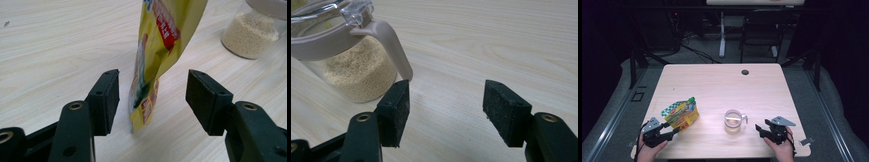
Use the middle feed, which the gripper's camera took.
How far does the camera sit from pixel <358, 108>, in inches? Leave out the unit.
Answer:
7.0
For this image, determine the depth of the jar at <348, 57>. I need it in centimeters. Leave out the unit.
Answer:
13.9
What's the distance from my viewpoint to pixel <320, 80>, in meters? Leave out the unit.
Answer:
0.215
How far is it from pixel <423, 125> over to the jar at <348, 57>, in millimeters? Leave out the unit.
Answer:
99
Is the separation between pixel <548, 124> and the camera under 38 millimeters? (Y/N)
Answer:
N
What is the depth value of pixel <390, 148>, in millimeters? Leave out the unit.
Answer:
145
